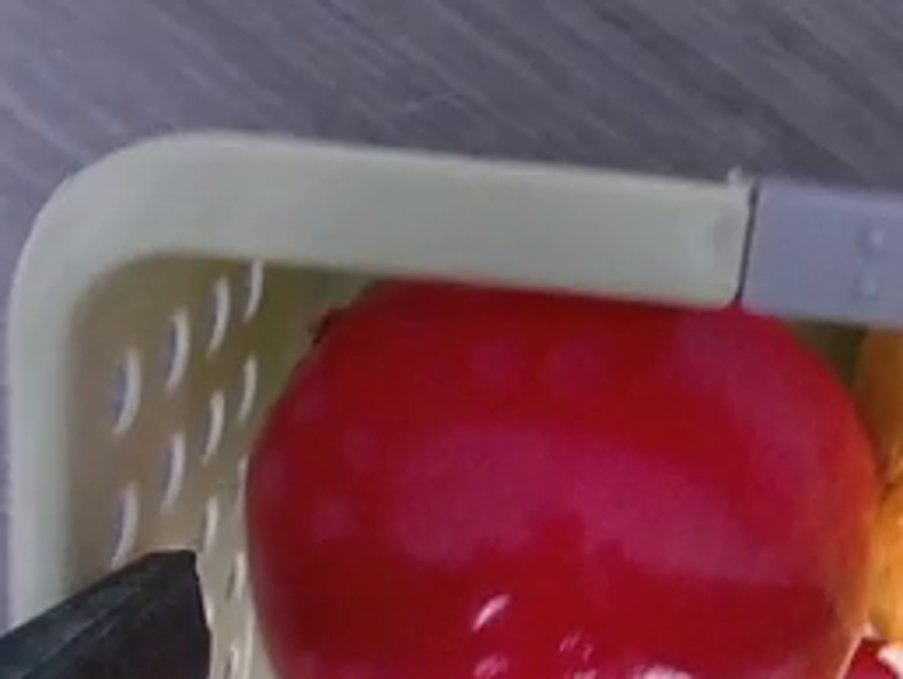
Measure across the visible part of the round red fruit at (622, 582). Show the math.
True size ≈ 6.8 cm
Endpoints: (250, 552), (864, 602)
Size in the image = √((864 − 250)² + (602 − 552)²) = 616 px
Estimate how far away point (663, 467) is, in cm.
13.7
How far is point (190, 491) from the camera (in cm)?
16.7
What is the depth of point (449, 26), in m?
0.19
